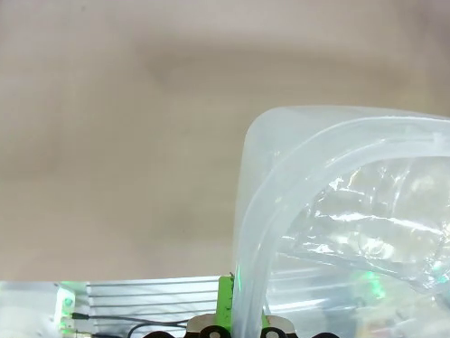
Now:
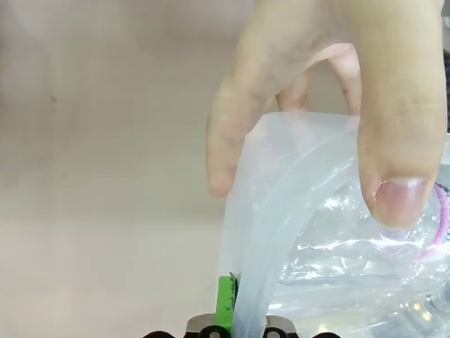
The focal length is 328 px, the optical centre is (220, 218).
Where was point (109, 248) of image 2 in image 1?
[130, 108]
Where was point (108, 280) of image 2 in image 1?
[125, 158]
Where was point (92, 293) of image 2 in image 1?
[102, 178]
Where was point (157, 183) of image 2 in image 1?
[199, 18]
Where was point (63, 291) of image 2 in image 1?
[64, 175]
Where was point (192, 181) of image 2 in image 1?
[241, 21]
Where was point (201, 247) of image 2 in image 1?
[249, 114]
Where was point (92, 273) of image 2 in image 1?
[104, 146]
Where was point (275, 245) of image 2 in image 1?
moved
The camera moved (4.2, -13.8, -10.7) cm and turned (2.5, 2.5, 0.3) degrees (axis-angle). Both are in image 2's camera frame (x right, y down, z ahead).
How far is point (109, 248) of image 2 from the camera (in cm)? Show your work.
Same point in image 1: (130, 108)
Lens distortion: too large to triangulate
Estimated depth ~ 42.0 cm
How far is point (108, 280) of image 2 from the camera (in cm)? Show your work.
Same point in image 1: (125, 158)
Lens distortion: too large to triangulate
Estimated depth ~ 44.5 cm
